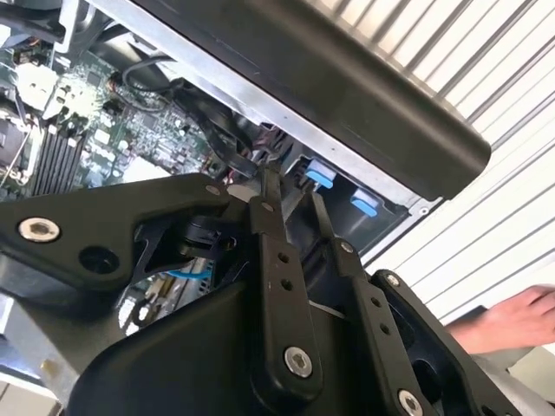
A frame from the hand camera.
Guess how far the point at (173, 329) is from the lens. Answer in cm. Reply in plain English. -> The distance between the lens and the point at (173, 329) is 6.7 cm.
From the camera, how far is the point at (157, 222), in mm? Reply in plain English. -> In this image, the depth of the point at (157, 222) is roughly 90 mm.
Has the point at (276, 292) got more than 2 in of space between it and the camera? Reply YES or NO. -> YES
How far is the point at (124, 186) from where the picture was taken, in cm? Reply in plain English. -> The z-distance from the camera to the point at (124, 186) is 9.0 cm.
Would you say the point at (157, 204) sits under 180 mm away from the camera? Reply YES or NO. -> YES
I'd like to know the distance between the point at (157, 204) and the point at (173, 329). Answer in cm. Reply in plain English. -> Taking depth into account, the point at (157, 204) and the point at (173, 329) are 3.6 cm apart.
